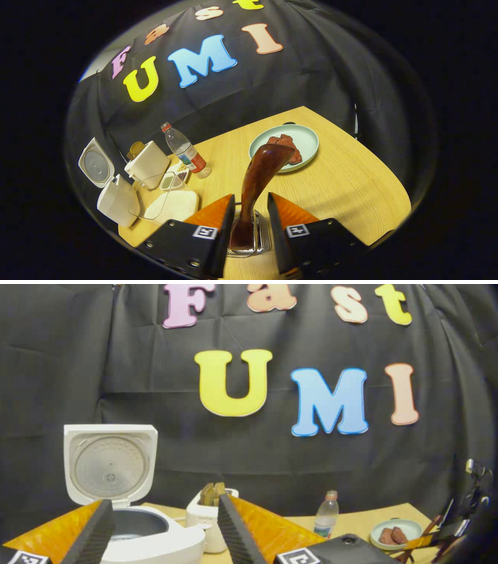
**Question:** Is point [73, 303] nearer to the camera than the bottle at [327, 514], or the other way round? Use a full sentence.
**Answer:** The nearer to the camera, of the bottle at [327, 514] and point [73, 303], is the bottle at [327, 514].

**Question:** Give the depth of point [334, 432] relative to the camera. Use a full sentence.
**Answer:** Point [334, 432] is at a depth of 101.8 centimeters.

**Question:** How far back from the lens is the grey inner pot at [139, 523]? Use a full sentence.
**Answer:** The camera sees the grey inner pot at [139, 523] at a depth of 55.9 centimeters.

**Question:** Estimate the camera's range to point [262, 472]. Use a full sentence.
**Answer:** The estimated depth of point [262, 472] from the camera is 103.4 centimeters.

